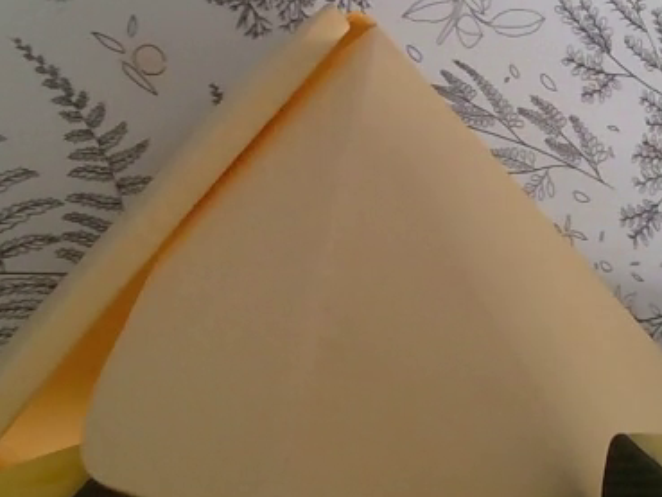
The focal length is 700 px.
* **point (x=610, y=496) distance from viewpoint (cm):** 9
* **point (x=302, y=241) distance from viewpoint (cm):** 9
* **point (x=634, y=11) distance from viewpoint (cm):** 23
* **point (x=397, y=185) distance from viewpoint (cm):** 11
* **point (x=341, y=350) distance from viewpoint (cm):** 9
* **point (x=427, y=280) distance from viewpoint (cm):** 10
